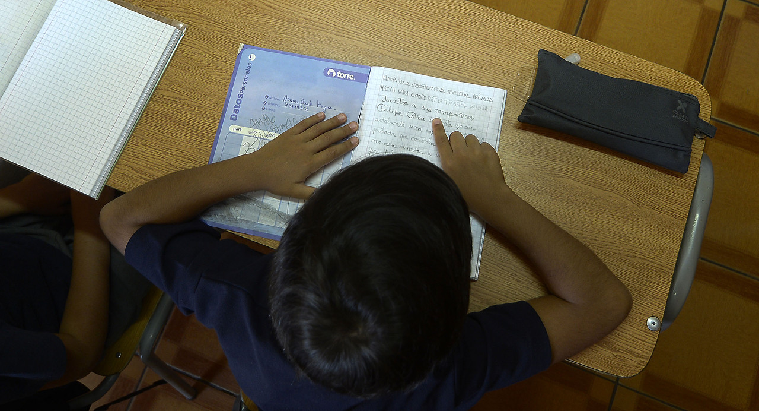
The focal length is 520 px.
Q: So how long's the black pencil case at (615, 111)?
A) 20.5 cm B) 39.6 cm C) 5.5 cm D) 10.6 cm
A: A
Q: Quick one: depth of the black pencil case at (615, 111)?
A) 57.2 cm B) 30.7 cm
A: A
